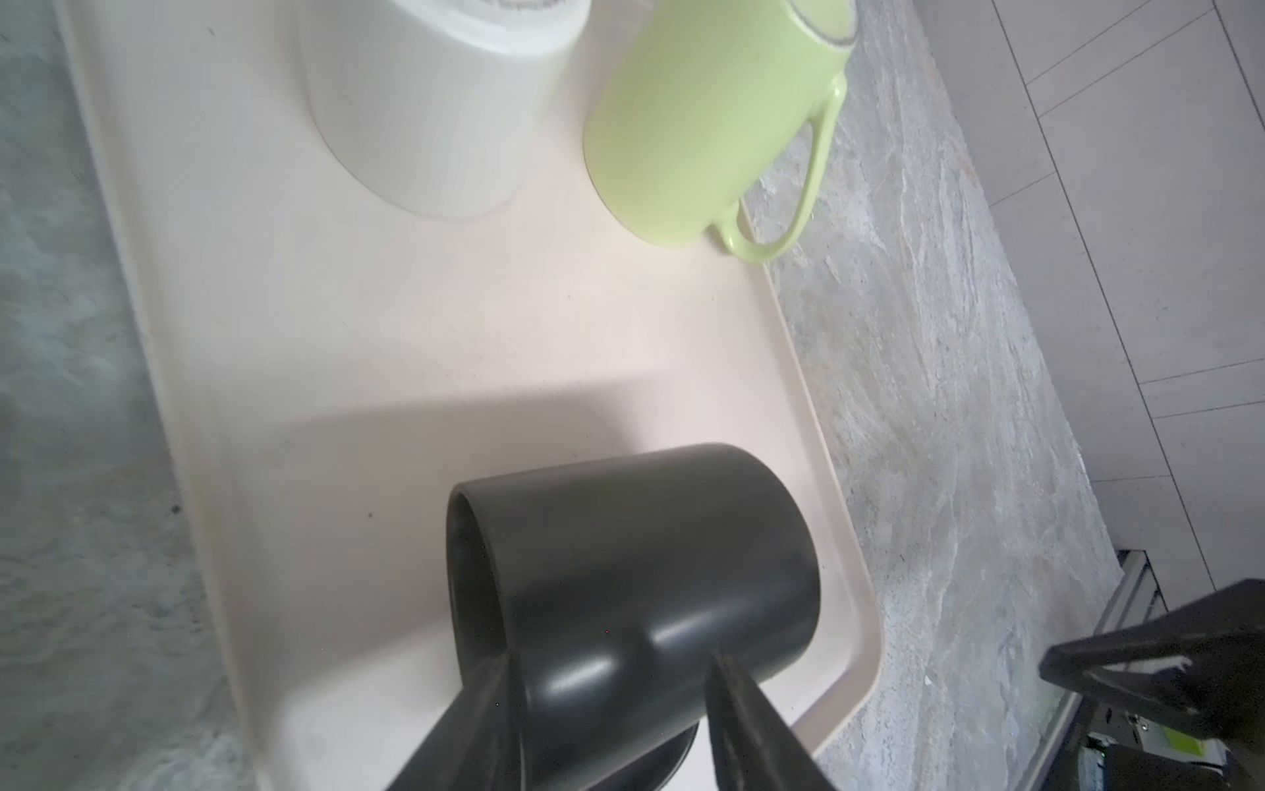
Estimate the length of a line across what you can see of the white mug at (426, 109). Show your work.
Physical size ≈ 8.3 cm
Edges: (311, 109), (543, 109)
Apparent size = 543 − 311 = 232 px
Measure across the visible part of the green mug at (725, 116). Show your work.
Physical size ≈ 10.3 cm
Edges: (604, 93), (831, 136)
Apparent size = √((831 − 604)² + (136 − 93)²) = 231 px
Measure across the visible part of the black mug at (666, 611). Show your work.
Physical size ≈ 11.8 cm
Edges: (455, 646), (819, 587)
Apparent size = √((819 − 455)² + (646 − 587)²) = 369 px
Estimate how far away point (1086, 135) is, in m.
0.475
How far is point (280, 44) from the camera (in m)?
0.166
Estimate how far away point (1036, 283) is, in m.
0.533
